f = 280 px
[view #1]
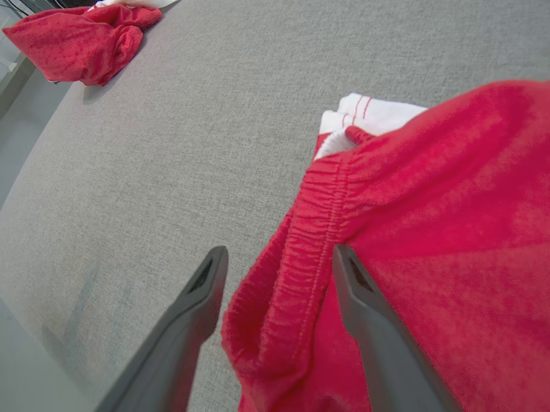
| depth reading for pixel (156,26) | 35 centimetres |
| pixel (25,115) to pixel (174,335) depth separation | 166 centimetres |
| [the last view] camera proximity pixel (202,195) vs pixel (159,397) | pixel (159,397) |
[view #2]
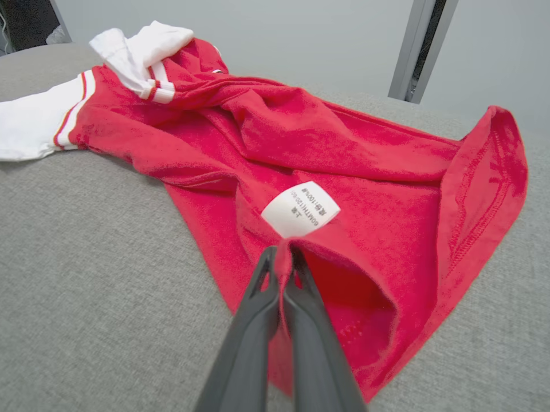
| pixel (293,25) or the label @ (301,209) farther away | pixel (293,25) |
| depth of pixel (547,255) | 16 centimetres |
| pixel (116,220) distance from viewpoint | 17 centimetres |
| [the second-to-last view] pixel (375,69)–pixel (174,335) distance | 17 centimetres |
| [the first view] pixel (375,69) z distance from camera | 17 centimetres |
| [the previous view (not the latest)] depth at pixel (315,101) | 17 centimetres |
